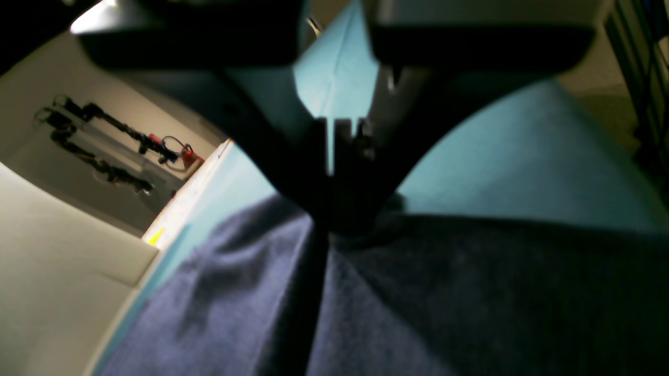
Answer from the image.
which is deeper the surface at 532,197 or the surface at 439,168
Farther: the surface at 439,168
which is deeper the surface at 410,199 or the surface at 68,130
Farther: the surface at 68,130
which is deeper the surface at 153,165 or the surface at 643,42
Farther: the surface at 153,165
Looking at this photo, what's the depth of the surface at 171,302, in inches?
I'd estimate 12.8 inches.
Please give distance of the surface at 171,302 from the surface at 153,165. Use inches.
My estimate is 68.8 inches.
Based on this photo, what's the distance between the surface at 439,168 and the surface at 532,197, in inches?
approx 1.8 inches
